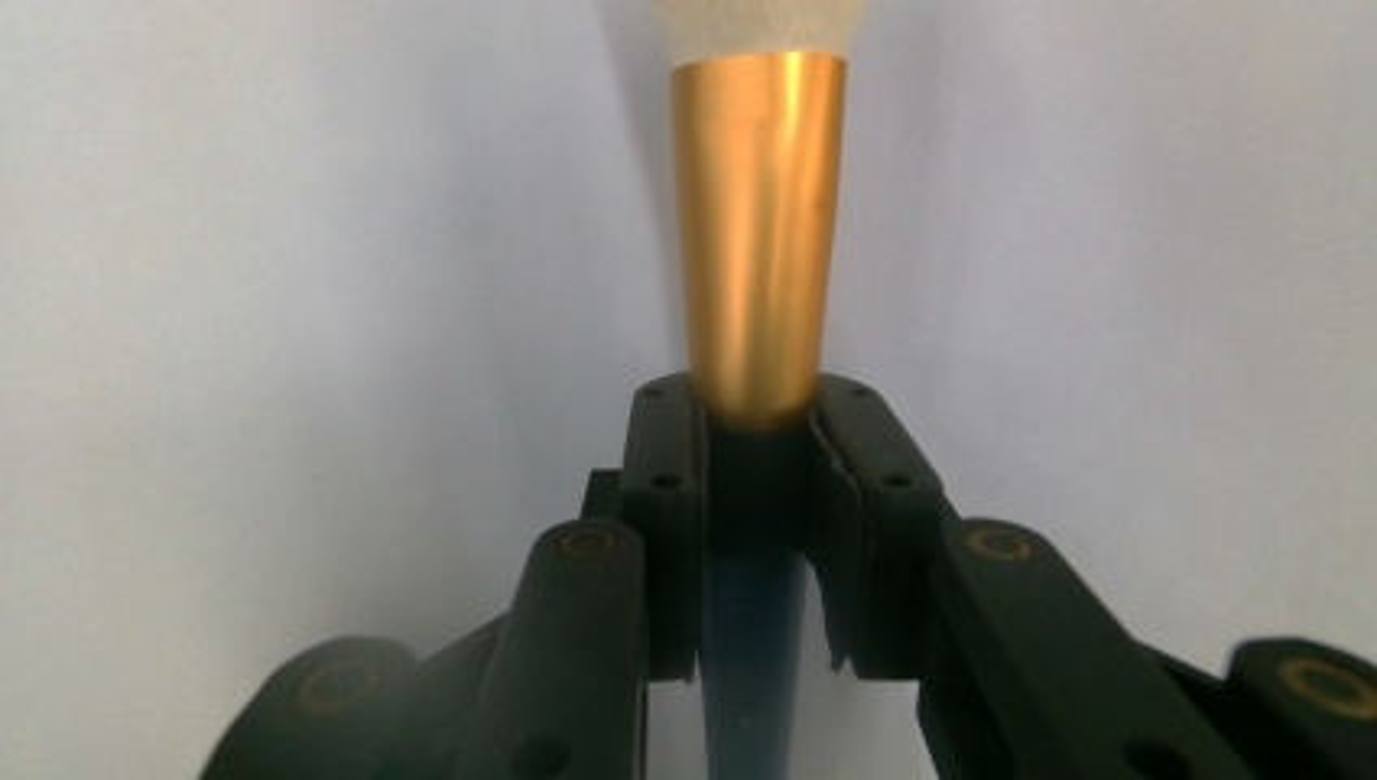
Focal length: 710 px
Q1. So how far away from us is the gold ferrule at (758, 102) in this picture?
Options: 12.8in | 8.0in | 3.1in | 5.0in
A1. 3.1in

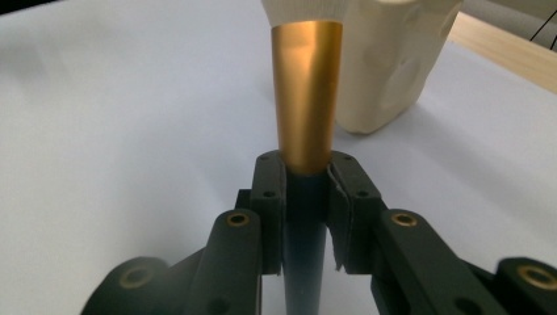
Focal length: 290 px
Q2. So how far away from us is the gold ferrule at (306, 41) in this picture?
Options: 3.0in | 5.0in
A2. 3.0in

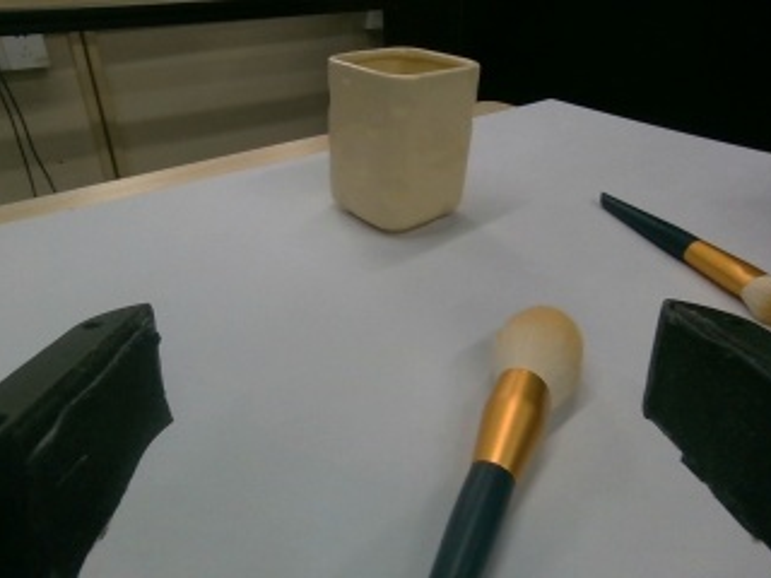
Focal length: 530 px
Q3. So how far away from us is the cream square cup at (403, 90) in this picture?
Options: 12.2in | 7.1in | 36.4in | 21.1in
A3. 12.2in

